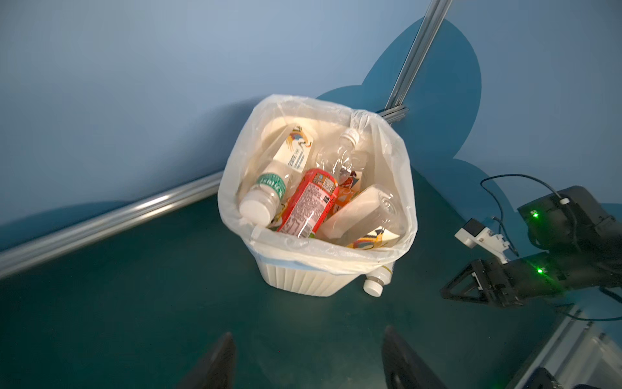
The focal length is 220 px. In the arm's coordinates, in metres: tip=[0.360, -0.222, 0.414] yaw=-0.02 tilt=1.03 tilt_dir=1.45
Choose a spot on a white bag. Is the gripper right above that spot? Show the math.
White bag: at (279, 111)
Spot straight below the gripper: (274, 344)
Gap right in the image ≈ -0.024 m (as if seen from straight overhead; perspective puts the point's pixel right of the landing spot)
Gap up in the image ≈ 0.292 m
Image right, in the arm's axes = (cos(yaw), sin(yaw)) = (cos(-0.02), sin(-0.02)) = (1.000, -0.020)
Image up, in the arm's axes = (-sin(yaw), cos(yaw)) = (0.020, 1.000)
Move = gap right * image right + gap up * image up = -0.024 * (1.000, -0.020) + 0.292 * (0.020, 1.000) = (-0.018, 0.292) m
New position = tip + move = (0.360, -0.222) + (-0.018, 0.292) = (0.342, 0.070) m
Length of the move = sqrt((-0.018)^2 + 0.292^2) = 0.293 m
Lined up (within 0.02 m)? 0.293 >= 0.02, so no
